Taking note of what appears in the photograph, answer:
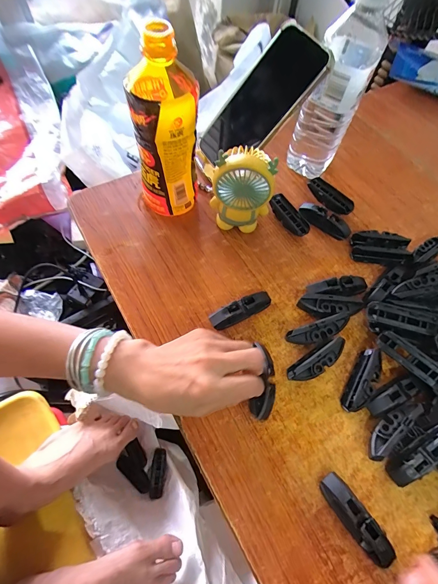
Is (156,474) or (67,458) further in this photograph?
(156,474)

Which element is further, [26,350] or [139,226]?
[139,226]

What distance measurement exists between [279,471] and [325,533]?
5.7 centimetres

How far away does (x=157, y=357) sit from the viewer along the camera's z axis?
0.884 feet

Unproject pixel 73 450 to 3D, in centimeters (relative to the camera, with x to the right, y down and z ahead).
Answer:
(-20.1, 22.0, 42.4)

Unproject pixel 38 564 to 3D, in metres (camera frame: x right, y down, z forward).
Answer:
(-0.226, 0.341, 0.383)

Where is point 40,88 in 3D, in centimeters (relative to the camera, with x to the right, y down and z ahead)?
(-44.9, -51.5, 77.2)

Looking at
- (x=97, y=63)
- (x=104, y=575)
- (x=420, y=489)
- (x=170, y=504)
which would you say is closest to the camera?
(x=420, y=489)

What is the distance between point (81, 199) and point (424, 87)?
0.633 metres

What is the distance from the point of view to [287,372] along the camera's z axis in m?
0.319

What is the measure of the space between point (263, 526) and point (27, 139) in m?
0.863

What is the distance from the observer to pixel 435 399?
0.300 metres

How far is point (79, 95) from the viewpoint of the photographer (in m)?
0.579

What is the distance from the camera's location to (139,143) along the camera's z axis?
33.5cm

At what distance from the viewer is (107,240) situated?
0.382m

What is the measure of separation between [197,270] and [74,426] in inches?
12.26

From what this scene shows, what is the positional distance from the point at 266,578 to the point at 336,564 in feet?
0.192

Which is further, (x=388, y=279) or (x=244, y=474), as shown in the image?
(x=388, y=279)

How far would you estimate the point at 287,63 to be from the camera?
0.346 metres

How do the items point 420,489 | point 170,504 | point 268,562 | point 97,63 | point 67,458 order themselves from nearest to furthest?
point 268,562 → point 420,489 → point 67,458 → point 170,504 → point 97,63

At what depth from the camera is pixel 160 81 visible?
32.7cm

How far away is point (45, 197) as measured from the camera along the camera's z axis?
0.666 m

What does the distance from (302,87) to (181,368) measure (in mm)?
324
